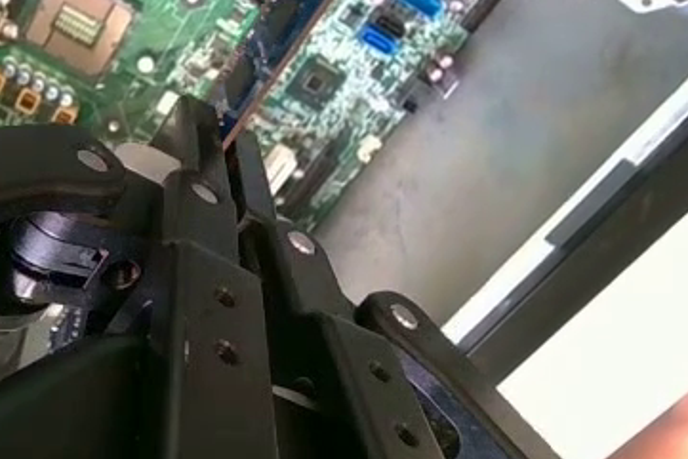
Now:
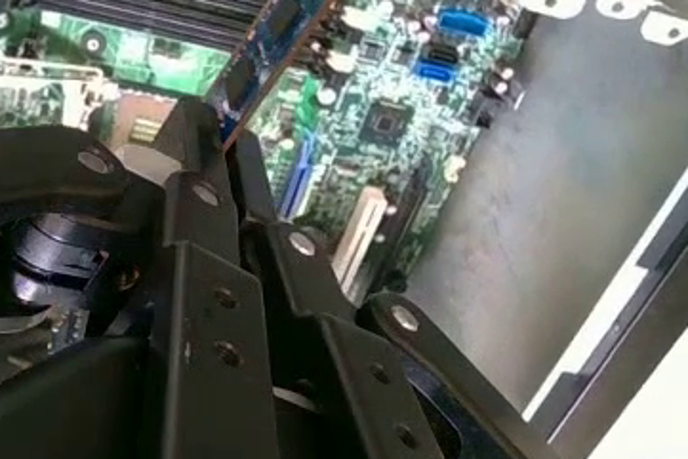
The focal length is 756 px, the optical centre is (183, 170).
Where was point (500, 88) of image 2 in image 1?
[434, 75]
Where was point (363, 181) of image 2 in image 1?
[277, 138]
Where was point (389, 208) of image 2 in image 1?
[296, 172]
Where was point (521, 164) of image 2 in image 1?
[436, 152]
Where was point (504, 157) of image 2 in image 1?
[420, 144]
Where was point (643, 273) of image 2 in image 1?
[548, 249]
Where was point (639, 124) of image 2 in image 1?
[567, 122]
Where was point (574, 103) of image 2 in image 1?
[505, 99]
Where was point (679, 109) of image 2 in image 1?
[612, 110]
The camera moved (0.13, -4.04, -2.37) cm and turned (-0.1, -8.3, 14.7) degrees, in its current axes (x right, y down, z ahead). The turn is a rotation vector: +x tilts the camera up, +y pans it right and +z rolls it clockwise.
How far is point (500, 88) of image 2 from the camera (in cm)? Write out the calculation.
Same point in image 1: (434, 75)
Lens distortion: small
Without the rotation = (434, 75) rotated by (0.1, 8.3, -14.7) degrees = (526, -11)
Parallax in y = -11 - 88 = -99 px
Pixels from centre = -11 - 170 = -181 px
Depth = (focal length · move down - pixels from centre · move ahead) / parallax = (756 · (-4.04) - (-181) · (-2.37)) / (-99) = (-3054.24 - 428.97) / (-99) = -3483.21 / (-99) = 35.2 cm
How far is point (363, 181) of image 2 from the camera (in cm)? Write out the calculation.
Same point in image 1: (277, 138)
Lens distortion: small
Without the rotation = (277, 138) rotated by (0.1, 8.3, -14.7) degrees = (378, 98)
Parallax in y = 98 - 181 = -83 px
Pixels from centre = 98 - 170 = -72 px
Depth = (focal length · move down - pixels from centre · move ahead) / parallax = (756 · (-4.04) - (-72) · (-2.37)) / (-83) = (-3054.24 - 170.64) / (-83) = -3224.88 / (-83) = 38.9 cm
